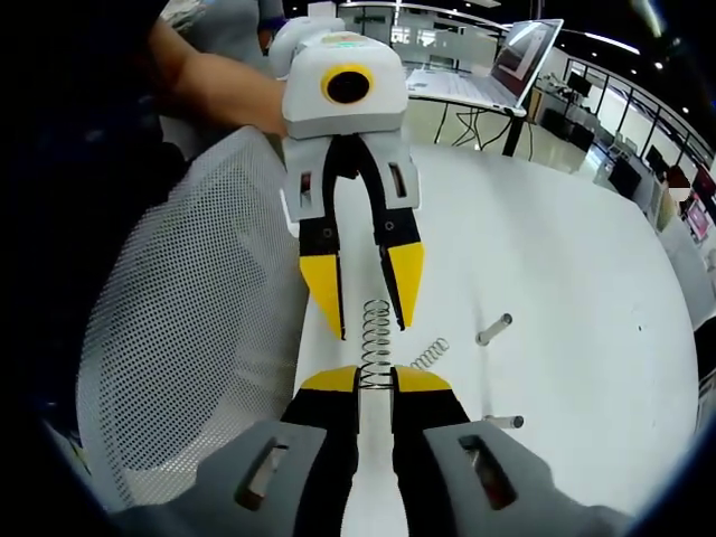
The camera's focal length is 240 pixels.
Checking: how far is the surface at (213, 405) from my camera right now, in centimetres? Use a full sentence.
Relative to the camera, the surface at (213, 405) sits at a depth of 15.9 cm.
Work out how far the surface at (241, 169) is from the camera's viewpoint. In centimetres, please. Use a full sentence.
The depth of the surface at (241, 169) is 21.1 cm.
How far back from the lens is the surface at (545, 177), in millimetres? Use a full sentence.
The range from the camera to the surface at (545, 177) is 456 mm.
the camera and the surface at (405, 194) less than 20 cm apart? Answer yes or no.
yes
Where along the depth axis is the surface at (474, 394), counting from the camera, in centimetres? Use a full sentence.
The range from the camera to the surface at (474, 394) is 19.5 cm.
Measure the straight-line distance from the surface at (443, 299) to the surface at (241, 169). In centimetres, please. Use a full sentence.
The distance of the surface at (443, 299) from the surface at (241, 169) is about 26.7 cm.
